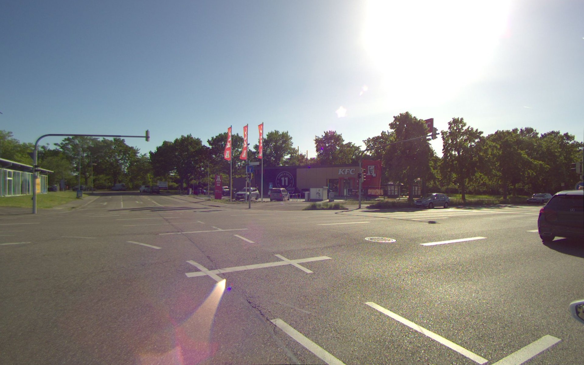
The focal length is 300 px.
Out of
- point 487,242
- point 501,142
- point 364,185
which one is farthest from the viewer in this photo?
point 501,142

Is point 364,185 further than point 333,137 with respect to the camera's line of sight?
No

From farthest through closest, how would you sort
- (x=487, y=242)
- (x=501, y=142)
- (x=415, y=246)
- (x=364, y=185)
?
(x=501, y=142) → (x=364, y=185) → (x=487, y=242) → (x=415, y=246)

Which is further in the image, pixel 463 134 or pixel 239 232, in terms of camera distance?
pixel 463 134

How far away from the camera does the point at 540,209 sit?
8117 mm

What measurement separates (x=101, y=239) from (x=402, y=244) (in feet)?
25.4

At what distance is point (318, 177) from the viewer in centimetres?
5378

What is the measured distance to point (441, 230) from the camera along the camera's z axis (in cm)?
1022

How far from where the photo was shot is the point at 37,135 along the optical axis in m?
20.4

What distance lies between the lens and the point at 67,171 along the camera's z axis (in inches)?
3020

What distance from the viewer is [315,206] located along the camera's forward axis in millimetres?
25763

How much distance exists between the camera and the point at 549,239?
8.87 metres

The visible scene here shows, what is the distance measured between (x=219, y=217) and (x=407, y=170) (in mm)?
28806

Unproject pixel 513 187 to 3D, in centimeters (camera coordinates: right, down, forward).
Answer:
(5517, 59, 7545)

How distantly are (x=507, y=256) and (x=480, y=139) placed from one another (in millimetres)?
44625

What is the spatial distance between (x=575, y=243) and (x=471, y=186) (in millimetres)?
77001

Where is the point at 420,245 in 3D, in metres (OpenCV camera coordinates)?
(3.17, 1.46, 7.53)

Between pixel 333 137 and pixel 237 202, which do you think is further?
pixel 333 137

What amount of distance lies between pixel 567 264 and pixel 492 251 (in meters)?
1.32

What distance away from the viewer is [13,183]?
121 feet

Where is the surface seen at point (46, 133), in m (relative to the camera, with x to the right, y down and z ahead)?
(-17.06, -3.42, 20.67)

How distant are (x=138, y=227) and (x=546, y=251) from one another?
12066 millimetres

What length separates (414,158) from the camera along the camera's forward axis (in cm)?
3724
